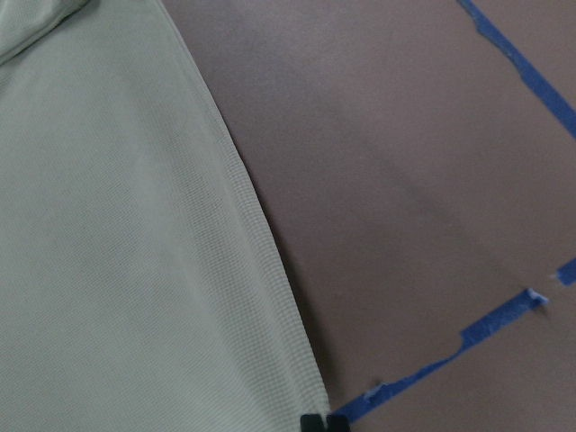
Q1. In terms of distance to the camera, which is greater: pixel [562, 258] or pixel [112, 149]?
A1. pixel [112, 149]

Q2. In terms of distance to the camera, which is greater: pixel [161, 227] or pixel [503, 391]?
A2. pixel [161, 227]

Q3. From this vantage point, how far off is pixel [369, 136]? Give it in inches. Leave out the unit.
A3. 10.2

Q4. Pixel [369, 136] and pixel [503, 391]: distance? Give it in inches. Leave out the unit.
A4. 6.4

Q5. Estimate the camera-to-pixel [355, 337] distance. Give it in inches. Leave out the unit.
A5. 9.6

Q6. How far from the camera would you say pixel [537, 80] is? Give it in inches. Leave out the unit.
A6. 9.5

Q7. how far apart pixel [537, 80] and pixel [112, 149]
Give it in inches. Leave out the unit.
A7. 11.0

